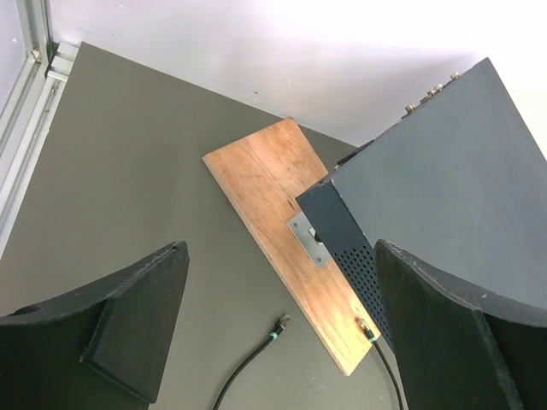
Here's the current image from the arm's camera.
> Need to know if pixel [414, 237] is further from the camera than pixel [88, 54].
No.
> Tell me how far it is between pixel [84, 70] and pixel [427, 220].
They're about 535 mm apart.
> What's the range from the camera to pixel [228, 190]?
Somewhere near 558 mm.
